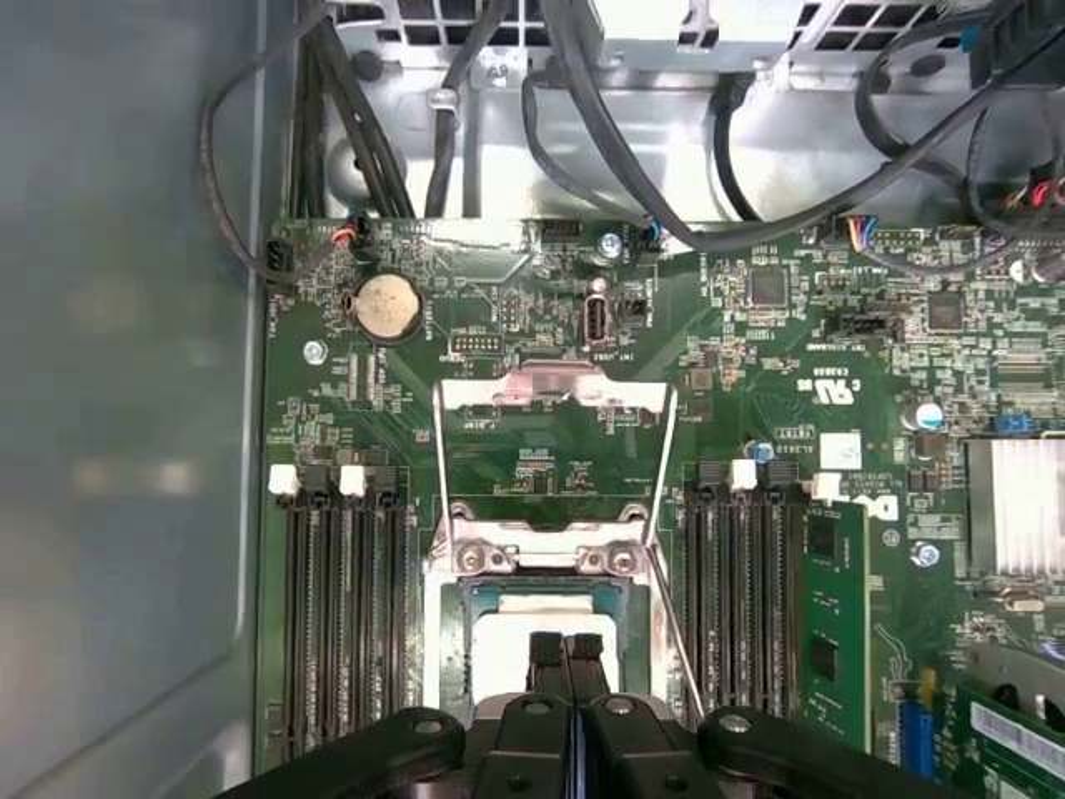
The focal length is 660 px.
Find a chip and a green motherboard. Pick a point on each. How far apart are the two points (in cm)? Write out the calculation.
Chip: pixel (767, 282), depth: about 21.3 cm
Green motherboard: pixel (559, 395), depth: about 20.9 cm
Offset in the image plane: about 7.7 cm
Depth offset = 21.3 - 20.9 = 0.4 cm
Straight-line distance = sqrt(offset in the image plane^2 + depth offset^2) = sqrt(7.7^2 + 0.4^2) = 7.7 cm
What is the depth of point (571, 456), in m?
0.209
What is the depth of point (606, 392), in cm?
21.0
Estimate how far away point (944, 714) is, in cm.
18.9
